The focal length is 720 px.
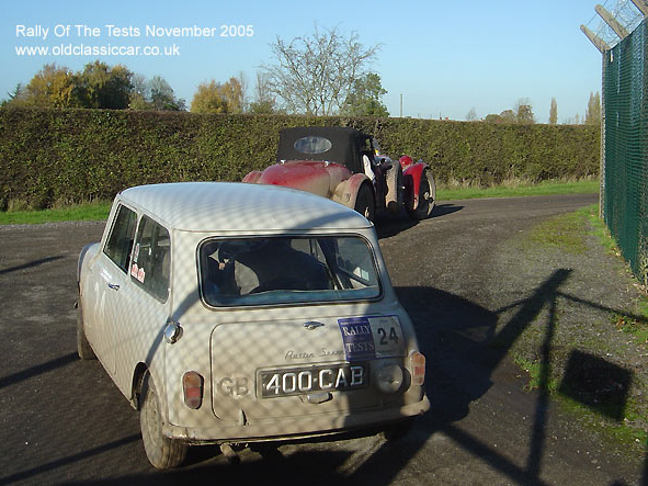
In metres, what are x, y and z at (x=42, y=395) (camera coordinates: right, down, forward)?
(-2.18, 1.18, 5.60)

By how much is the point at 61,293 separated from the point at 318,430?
5.97 m

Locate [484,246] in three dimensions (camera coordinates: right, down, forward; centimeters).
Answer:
(267, 5, 1209)

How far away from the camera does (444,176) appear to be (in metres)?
25.3

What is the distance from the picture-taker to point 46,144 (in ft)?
57.5

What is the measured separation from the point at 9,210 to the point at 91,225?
314cm

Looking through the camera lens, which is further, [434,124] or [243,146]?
[434,124]

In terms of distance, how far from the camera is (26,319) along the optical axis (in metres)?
7.81

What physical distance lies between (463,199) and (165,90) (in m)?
50.2

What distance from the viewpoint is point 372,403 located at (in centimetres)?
430

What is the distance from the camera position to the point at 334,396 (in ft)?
13.7

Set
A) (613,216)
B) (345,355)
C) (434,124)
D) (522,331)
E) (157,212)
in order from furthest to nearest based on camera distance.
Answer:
1. (434,124)
2. (613,216)
3. (522,331)
4. (157,212)
5. (345,355)

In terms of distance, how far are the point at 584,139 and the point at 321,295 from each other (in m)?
27.1

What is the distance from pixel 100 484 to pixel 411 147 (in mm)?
21049

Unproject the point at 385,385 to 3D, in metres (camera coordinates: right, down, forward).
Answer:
(0.37, 0.85, 4.31)

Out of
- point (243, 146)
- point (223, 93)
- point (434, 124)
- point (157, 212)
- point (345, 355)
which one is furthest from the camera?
point (223, 93)

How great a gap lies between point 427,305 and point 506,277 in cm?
180

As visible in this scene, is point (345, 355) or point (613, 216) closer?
point (345, 355)

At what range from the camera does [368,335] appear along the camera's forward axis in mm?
4312

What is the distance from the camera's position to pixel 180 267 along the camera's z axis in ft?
14.2

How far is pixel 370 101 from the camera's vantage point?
113 ft

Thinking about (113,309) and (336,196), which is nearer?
(113,309)

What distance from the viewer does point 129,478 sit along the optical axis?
421cm
